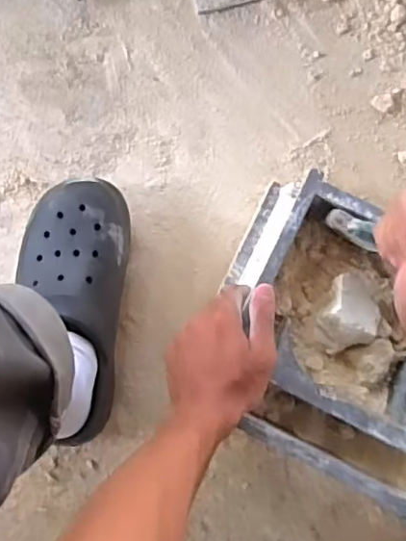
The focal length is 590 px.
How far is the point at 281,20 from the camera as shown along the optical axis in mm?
686

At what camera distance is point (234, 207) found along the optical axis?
2.184 feet

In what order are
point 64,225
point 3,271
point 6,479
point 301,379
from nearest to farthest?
point 6,479, point 301,379, point 64,225, point 3,271

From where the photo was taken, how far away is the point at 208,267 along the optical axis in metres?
0.656

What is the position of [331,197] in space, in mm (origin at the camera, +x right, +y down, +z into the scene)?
(115, -66, 535)

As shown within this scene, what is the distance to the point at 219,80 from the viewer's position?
68.1 centimetres

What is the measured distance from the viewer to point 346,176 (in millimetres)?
673

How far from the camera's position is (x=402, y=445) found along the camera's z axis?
534 millimetres

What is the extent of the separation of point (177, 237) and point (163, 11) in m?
0.278

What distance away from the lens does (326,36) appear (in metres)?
0.687

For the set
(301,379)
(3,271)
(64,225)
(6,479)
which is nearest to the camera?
(6,479)

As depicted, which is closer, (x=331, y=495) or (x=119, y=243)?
(x=119, y=243)

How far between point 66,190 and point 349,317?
11.82 inches

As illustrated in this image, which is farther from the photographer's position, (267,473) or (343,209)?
(267,473)

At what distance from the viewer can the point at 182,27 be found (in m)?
0.683

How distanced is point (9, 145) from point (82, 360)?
274 mm

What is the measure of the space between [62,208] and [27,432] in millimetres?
248

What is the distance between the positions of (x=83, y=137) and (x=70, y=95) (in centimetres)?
5.5

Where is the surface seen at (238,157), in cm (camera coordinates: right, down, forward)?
(4.0, -13.1, 67.1)

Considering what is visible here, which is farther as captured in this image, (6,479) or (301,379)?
(301,379)

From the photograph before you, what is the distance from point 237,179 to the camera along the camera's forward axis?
669mm

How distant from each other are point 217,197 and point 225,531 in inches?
14.31

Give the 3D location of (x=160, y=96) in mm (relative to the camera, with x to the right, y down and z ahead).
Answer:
(-51, -206, 678)
